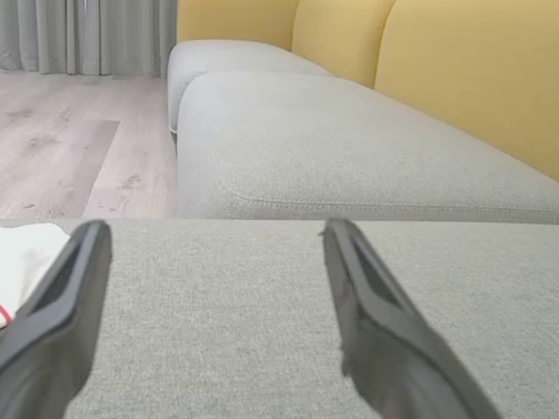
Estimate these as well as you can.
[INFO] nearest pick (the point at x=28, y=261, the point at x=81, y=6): The point at x=28, y=261.
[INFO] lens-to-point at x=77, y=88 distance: 3.05 m.
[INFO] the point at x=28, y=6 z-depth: 3.35 m.
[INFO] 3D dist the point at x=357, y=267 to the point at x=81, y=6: 3.83 m.
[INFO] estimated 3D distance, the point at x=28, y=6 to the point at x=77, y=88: 0.83 m.
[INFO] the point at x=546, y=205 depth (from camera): 0.79 m.
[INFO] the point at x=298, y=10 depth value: 2.77 m.
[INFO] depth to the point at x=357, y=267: 0.10 m.
